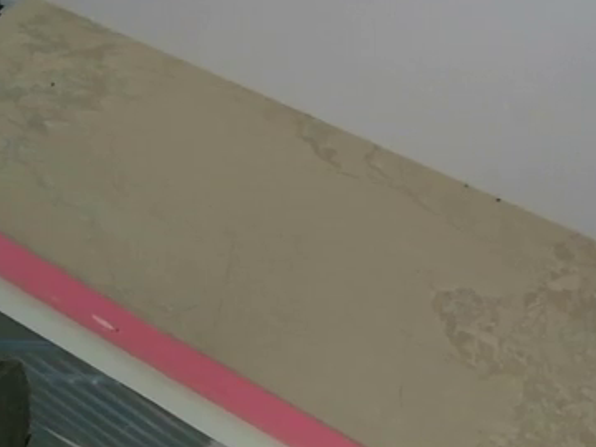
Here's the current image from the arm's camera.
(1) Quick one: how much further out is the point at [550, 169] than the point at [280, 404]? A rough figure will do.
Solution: The point at [550, 169] is 21cm farther back.
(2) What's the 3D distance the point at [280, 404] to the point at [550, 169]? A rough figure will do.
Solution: Close to 38cm.
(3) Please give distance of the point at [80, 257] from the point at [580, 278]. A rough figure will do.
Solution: Straight line: 48cm.
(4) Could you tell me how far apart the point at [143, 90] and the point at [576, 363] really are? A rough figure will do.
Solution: Around 46cm, point to point.
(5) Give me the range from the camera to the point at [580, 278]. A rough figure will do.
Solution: It's roughly 65cm from the lens.
